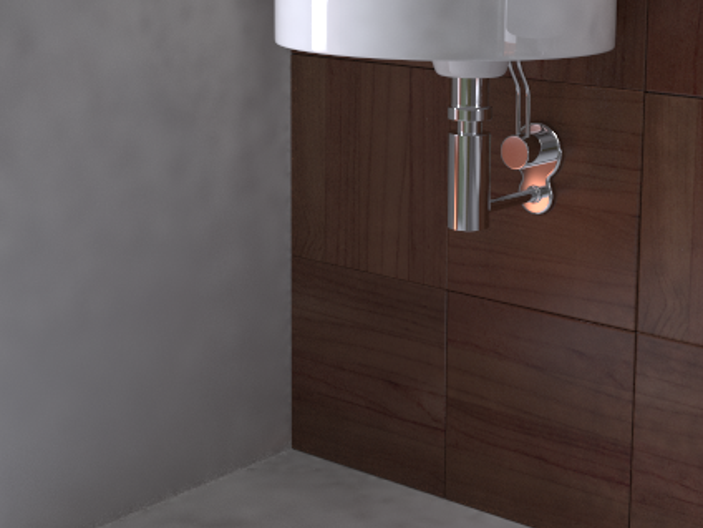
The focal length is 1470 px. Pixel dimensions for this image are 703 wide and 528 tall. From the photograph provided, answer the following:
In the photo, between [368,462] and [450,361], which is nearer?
[450,361]

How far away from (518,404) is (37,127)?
754mm

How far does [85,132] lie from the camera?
1992 millimetres

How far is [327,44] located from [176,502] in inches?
33.8

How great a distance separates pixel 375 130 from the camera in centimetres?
216

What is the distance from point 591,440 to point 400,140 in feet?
1.67

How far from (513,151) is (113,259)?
1.88ft

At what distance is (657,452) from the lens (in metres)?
1.94

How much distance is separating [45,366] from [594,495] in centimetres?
76

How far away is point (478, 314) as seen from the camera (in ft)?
6.88

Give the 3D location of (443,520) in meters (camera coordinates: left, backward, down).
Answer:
(-0.13, -2.14, 0.36)

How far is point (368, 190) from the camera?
219 cm

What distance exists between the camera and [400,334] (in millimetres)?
2205

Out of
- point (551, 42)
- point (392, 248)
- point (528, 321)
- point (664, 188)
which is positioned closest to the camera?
point (551, 42)

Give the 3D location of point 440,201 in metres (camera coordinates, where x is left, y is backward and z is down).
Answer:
(-0.13, -2.11, -0.09)

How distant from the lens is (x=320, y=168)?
225cm

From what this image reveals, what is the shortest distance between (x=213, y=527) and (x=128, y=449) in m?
0.16

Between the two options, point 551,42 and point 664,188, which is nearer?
point 551,42

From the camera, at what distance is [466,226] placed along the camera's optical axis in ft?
6.07

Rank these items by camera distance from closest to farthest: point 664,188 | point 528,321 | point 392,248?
1. point 664,188
2. point 528,321
3. point 392,248

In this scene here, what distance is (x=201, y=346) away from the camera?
7.28 ft

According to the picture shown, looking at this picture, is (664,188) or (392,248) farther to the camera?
(392,248)

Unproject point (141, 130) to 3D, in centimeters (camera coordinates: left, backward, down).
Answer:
(29, -206, -19)
